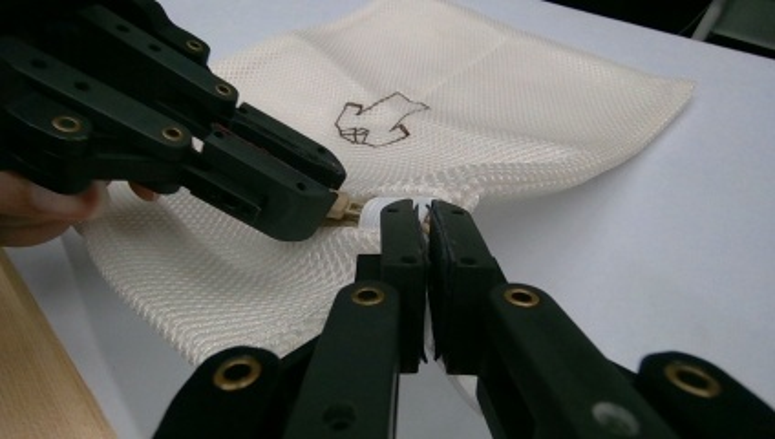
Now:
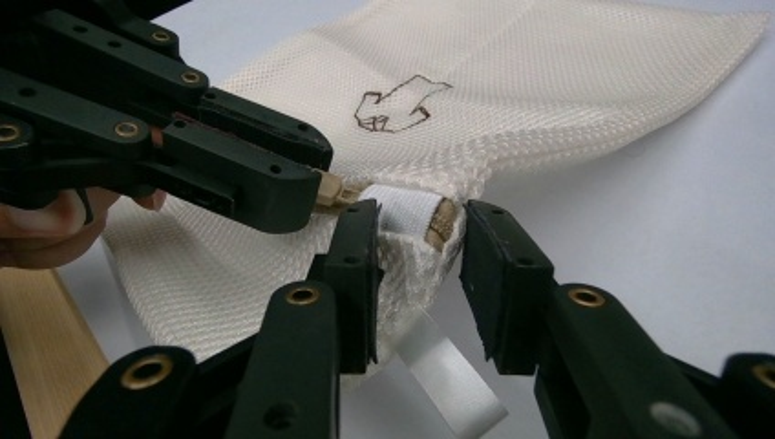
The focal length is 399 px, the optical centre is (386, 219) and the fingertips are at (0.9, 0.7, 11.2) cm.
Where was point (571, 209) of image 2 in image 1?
[529, 234]
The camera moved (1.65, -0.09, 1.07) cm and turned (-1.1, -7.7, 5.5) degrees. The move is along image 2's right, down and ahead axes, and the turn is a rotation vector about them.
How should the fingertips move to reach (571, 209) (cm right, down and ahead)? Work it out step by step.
Same point in image 1: (529, 234)
Lens distortion: small
Corrected for the turn = (529, 234) rotated by (1.1, 7.7, -5.5) degrees = (593, 210)
Shift in x = 593 − 571 = 22 px
Pixels from centre = 593 − 386 = 207 px
Depth = (focal length × move right − pixels from centre × move ahead) / shift = (399 × 1.65 − 207 × 1.07) / 22 = (658.35 − 221.49) / 22 = 436.86 / 22 = 19.9 cm
Right of the camera = (x − centre x) × depth / focal length = (571 − 386) × 19.9 / 399 = 9.2 cm
Down from the camera = (y − centre y) × depth / focal length = (209 − 219) × 19.9 / 399 = -0.5 cm
Offset = (right, down, depth) − fingertips = (9.2, -0.5, 19.9) − (0.9, 0.7, 11.2) = (8.3, -1.2, 8.7) cm
Would closing now pinch that exact spot? no
